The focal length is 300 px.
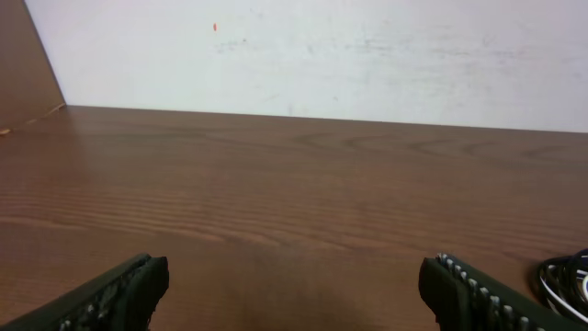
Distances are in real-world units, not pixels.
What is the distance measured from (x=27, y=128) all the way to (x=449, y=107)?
797 millimetres

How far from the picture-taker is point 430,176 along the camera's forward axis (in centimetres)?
43.9

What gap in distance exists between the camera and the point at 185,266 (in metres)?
0.29

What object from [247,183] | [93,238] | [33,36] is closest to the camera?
[93,238]

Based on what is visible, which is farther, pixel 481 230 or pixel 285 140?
pixel 285 140

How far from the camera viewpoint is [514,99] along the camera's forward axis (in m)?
0.56

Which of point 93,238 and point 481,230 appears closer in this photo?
point 93,238

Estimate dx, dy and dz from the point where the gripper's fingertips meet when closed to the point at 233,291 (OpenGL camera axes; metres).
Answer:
(-0.056, -0.080, -0.176)

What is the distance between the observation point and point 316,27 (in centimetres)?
52.7

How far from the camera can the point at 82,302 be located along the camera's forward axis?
66 millimetres

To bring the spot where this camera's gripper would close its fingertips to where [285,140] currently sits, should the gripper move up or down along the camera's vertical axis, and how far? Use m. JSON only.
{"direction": "up", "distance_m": 0.079}

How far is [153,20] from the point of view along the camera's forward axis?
544 millimetres

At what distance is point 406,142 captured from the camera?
0.53 m

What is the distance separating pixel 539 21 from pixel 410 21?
0.21m

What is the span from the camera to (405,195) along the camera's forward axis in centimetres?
40.1

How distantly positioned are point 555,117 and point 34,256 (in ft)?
2.74

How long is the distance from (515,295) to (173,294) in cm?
26.9

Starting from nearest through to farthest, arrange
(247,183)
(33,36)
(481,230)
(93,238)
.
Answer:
(93,238) < (481,230) < (247,183) < (33,36)

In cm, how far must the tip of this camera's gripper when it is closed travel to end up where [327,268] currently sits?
21.4

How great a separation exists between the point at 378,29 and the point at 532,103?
0.33m

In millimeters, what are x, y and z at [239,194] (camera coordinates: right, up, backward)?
(-75, -37, -393)

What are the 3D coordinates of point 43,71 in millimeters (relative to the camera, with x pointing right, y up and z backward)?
(-505, 189, -590)

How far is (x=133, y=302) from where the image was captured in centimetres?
8.5

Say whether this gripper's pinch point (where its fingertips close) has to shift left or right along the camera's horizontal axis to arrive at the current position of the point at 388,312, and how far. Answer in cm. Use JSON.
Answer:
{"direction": "right", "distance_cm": 8.1}

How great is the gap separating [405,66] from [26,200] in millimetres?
612

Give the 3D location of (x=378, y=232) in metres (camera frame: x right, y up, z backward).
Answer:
(0.093, -0.075, -0.340)

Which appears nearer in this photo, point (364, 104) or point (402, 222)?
point (402, 222)
